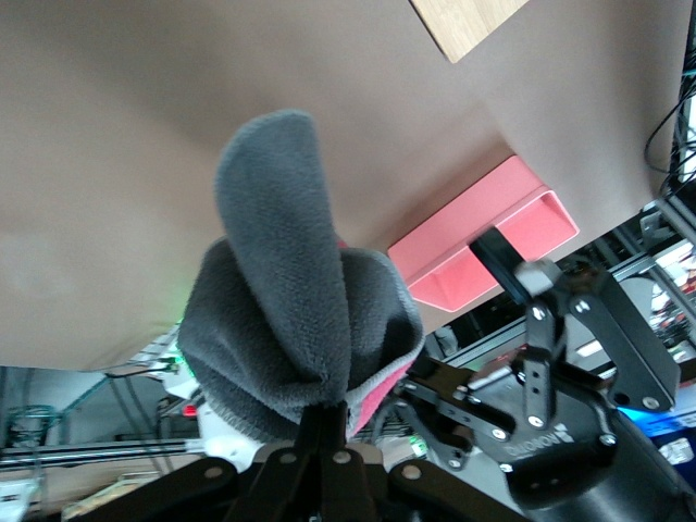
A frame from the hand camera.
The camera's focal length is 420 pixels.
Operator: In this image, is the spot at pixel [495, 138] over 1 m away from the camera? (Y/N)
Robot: N
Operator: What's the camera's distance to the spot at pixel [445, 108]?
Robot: Measured from the camera, the spot at pixel [445, 108] is 0.609 m away.
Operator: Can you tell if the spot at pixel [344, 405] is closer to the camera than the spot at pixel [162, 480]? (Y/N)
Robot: N
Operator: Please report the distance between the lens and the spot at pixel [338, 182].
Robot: The distance between the camera and the spot at pixel [338, 182] comes out to 0.664 m.
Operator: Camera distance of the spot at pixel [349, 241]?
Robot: The distance between the camera and the spot at pixel [349, 241] comes out to 0.812 m.
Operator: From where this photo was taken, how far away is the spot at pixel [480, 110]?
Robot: The range from the camera to the spot at pixel [480, 110] is 0.637 m.
